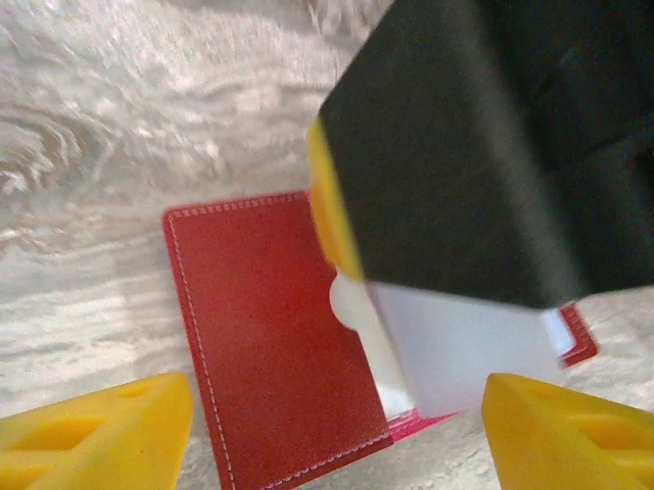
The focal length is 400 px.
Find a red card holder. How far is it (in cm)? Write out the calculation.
Pixel: (293, 412)
Edge pixels: (274, 195), (336, 467)
Size in the image = √((336 − 274)² + (467 − 195)²) = 279 px
Physical size ≈ 10.2 cm
Distance = focal length × physical size / size in the image = 400 × 10.2 / 279 = 14.6 cm
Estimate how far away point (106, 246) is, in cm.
15.7
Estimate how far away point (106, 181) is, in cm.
16.7
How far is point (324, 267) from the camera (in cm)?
15.8
